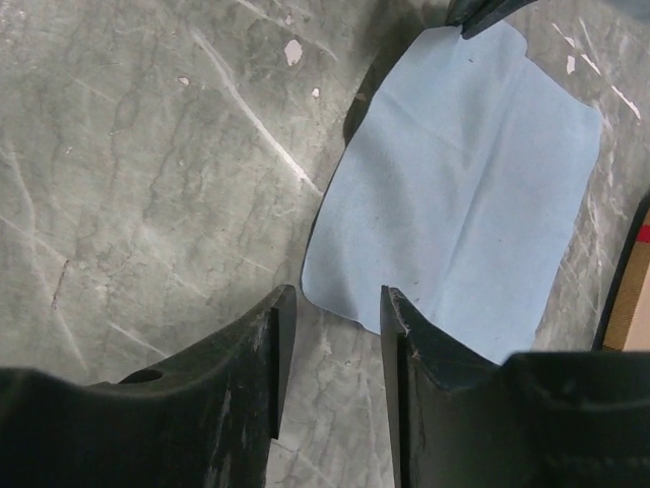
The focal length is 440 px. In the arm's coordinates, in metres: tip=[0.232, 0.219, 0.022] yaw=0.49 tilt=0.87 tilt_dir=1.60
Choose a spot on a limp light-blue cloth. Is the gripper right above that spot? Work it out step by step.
Limp light-blue cloth: at (447, 216)
Where the gripper would land: (318, 287)
Gap right in the picture ≈ 0.059 m
Gap up in the picture ≈ 0.025 m
Picture right, in the arm's axes = (cos(yaw), sin(yaw)) = (cos(0.49), sin(0.49)) = (0.882, 0.471)
Picture up, in the arm's axes = (-sin(yaw), cos(yaw)) = (-0.471, 0.882)
Move = gap right × picture right + gap up × picture up = 0.059 × (0.882, 0.471) + 0.025 × (-0.471, 0.882) = (0.040, 0.050) m
Target = tip + move = (0.232, 0.219) + (0.040, 0.050) = (0.272, 0.269) m
Length of the move = √(0.040² + 0.050²) = 0.064 m
Lined up (within 0.02 m)? 0.064 ≥ 0.02, so no
